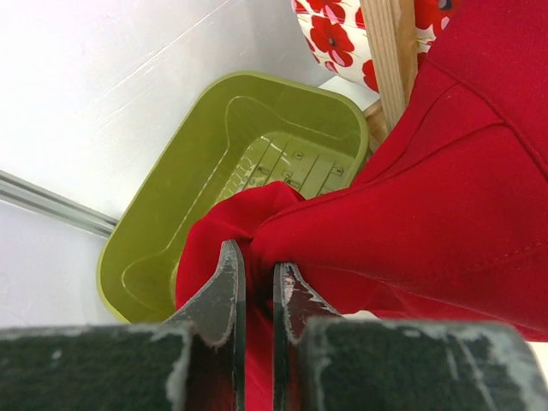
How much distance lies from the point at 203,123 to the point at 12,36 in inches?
10.02

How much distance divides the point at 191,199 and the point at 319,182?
8.40 inches

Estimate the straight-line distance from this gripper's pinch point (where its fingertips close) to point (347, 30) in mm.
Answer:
302

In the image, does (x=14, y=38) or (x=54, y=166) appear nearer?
(x=14, y=38)

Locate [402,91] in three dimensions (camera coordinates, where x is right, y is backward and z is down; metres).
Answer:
(0.114, -0.332, -0.102)

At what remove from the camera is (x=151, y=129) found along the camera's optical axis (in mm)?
614

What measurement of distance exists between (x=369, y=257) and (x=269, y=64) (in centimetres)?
55.1

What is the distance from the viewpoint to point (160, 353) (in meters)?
0.032

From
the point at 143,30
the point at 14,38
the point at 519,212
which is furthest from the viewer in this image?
the point at 143,30

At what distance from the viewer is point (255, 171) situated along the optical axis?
2.111 ft

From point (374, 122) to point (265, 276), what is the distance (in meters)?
0.500

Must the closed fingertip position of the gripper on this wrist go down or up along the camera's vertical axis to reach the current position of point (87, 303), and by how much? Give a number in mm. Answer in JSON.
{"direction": "down", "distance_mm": 143}

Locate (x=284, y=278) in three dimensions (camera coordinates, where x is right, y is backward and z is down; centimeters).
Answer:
(0.3, -10.5, 2.1)

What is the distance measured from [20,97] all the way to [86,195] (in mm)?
225

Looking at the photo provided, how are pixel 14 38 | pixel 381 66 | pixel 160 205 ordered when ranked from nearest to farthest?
pixel 381 66, pixel 14 38, pixel 160 205

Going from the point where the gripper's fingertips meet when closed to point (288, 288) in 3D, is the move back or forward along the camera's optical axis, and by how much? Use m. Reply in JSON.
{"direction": "back", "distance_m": 0.052}

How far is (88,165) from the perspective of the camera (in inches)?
24.18

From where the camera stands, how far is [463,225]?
143 millimetres

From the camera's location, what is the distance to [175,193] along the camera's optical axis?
22.94 inches

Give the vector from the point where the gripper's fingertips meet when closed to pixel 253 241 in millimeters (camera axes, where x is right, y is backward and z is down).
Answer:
(-2, 22, -7)

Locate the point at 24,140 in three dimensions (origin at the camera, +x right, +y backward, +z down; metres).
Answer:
(-0.362, -0.527, -0.094)

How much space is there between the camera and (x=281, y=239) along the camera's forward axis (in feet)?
0.395

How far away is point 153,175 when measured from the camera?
21.09 inches

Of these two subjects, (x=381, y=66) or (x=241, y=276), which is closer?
(x=241, y=276)

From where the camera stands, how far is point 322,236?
12.3cm

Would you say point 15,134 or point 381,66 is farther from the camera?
point 15,134

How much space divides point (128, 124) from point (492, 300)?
0.569 meters
